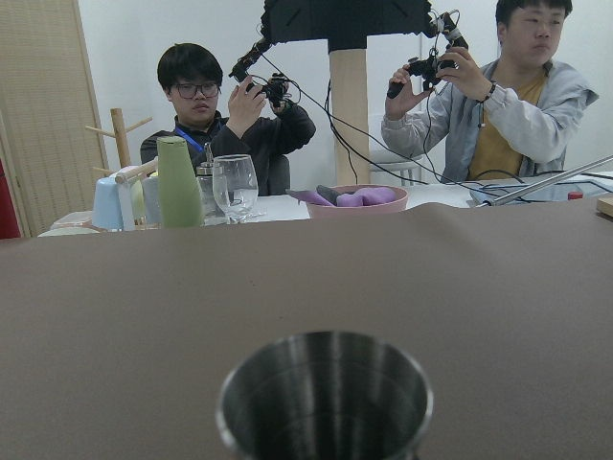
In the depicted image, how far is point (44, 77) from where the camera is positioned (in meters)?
1.765

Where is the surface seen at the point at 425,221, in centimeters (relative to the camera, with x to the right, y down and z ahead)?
(16.5, -1.5, 62.0)

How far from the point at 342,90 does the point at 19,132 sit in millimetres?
1313

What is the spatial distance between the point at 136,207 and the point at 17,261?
25.0 cm

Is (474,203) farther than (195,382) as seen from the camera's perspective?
Yes

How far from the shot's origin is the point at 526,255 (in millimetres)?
481

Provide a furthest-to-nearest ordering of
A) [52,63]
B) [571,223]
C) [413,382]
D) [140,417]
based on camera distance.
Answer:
[52,63], [571,223], [140,417], [413,382]

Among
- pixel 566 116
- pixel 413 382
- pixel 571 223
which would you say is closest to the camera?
pixel 413 382

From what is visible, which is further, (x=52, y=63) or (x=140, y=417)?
(x=52, y=63)

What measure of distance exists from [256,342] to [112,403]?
10.7 centimetres

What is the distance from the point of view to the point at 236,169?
0.736 metres

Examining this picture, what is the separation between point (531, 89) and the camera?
1.376m

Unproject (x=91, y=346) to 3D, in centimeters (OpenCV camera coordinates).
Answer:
(-17.4, 9.2, 36.0)

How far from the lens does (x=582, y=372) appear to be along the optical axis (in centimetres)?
28.4

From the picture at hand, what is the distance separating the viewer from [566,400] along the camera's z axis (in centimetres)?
26.0

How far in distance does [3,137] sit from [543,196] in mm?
1823

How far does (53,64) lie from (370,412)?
2.077 meters

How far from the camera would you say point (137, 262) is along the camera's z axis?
1.804ft

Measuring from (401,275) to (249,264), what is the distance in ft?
0.571

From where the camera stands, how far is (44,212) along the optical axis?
1829 millimetres

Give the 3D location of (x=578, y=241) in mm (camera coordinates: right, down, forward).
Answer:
(310, 11, 507)

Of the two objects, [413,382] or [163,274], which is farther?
[163,274]

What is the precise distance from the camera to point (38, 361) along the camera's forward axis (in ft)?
1.126
